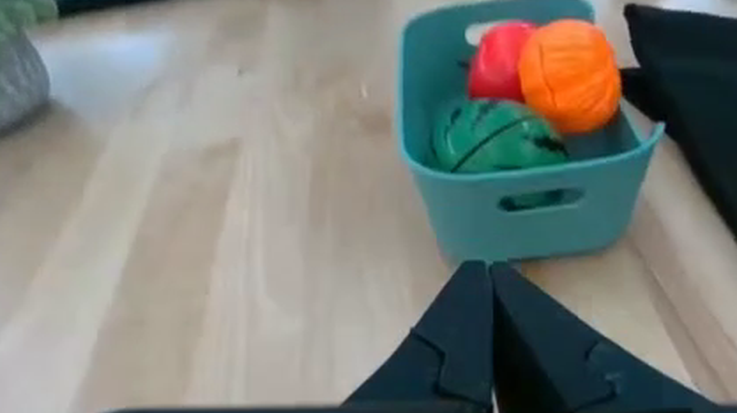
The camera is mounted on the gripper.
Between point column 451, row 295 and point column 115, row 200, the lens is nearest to point column 451, row 295.
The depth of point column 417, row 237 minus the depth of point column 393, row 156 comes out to -5.1cm.
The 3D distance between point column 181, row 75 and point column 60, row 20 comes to 22.5cm.
